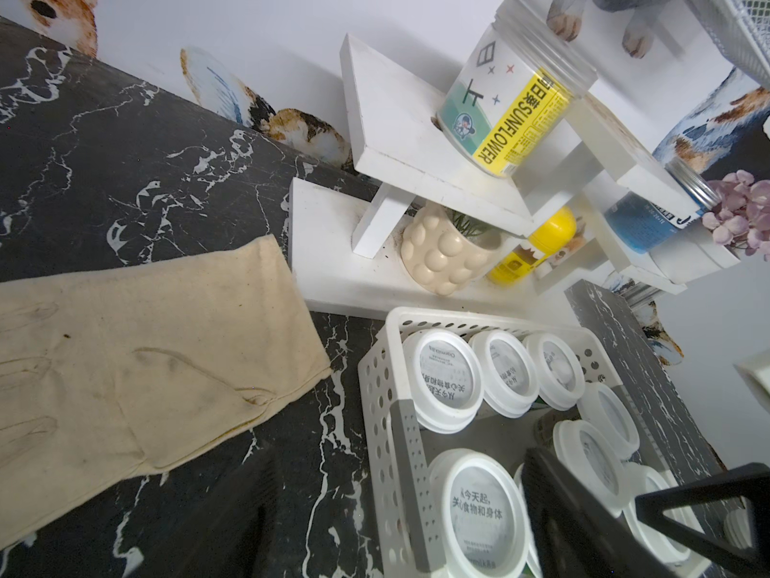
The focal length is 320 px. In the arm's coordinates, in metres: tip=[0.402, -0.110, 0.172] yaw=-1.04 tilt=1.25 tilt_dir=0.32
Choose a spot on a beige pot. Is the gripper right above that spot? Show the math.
Beige pot: pixel (441, 257)
Going straight down, the gripper lands at: (270, 528)
Gap right in the image ≈ 0.100 m
Gap up in the image ≈ 0.215 m
Image right, in the arm's axes = (cos(yaw), sin(yaw)) = (cos(-1.04), sin(-1.04)) = (0.506, -0.862)
Image up, in the arm's axes = (-sin(yaw), cos(yaw)) = (0.862, 0.506)
Move = gap right × image right + gap up × image up = 0.100 × (0.506, -0.862) + 0.215 × (0.862, 0.506) = (0.236, 0.023) m
Target = tip + move = (0.402, -0.110) + (0.236, 0.023) = (0.638, -0.087) m
Length of the move = √(0.236² + 0.023²) = 0.237 m
Lined up (within 0.02 m)? 0.237 ≥ 0.02, so no
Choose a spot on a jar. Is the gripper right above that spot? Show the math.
Jar: pixel (521, 77)
Going straight down, the gripper lands at: (270, 528)
Gap right in the image ≈ 0.049 m
Gap up in the image ≈ 0.209 m
Image right, in the arm's axes = (cos(yaw), sin(yaw)) = (cos(-1.04), sin(-1.04)) = (0.506, -0.862)
Image up, in the arm's axes = (-sin(yaw), cos(yaw)) = (0.862, 0.506)
Move = gap right × image right + gap up × image up = 0.049 × (0.506, -0.862) + 0.209 × (0.862, 0.506) = (0.205, 0.064) m
Target = tip + move = (0.402, -0.110) + (0.205, 0.064) = (0.607, -0.046) m
Length of the move = √(0.205² + 0.064²) = 0.215 m
Lined up (within 0.02 m)? 0.215 ≥ 0.02, so no
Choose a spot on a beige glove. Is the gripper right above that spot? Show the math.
Beige glove: pixel (114, 370)
Going straight down, the gripper lands at: (270, 528)
Gap right in the image ≈ -0.110 m
Gap up in the image ≈ 0.063 m
Image right, in the arm's axes = (cos(yaw), sin(yaw)) = (cos(-1.04), sin(-1.04)) = (0.506, -0.862)
Image up, in the arm's axes = (-sin(yaw), cos(yaw)) = (0.862, 0.506)
Move = gap right × image right + gap up × image up = -0.110 × (0.506, -0.862) + 0.063 × (0.862, 0.506) = (-0.001, 0.127) m
Target = tip + move = (0.402, -0.110) + (-0.001, 0.127) = (0.401, 0.017) m
Length of the move = √((-0.001)² + 0.127²) = 0.127 m
Lined up (within 0.02 m)? 0.127 ≥ 0.02, so no
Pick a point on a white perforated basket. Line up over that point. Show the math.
White perforated basket: pixel (383, 372)
Going straight down, the gripper lands at: (270, 528)
Gap right in the image ≈ 0.051 m
Gap up in the image ≈ 0.092 m
Image right, in the arm's axes = (cos(yaw), sin(yaw)) = (cos(-1.04), sin(-1.04)) = (0.506, -0.862)
Image up, in the arm's axes = (-sin(yaw), cos(yaw)) = (0.862, 0.506)
Move = gap right × image right + gap up × image up = 0.051 × (0.506, -0.862) + 0.092 × (0.862, 0.506) = (0.105, 0.003) m
Target = tip + move = (0.402, -0.110) + (0.105, 0.003) = (0.507, -0.107) m
Length of the move = √(0.105² + 0.003²) = 0.105 m
Already lined up (within 0.02 m)? 0.105 ≥ 0.02, so no
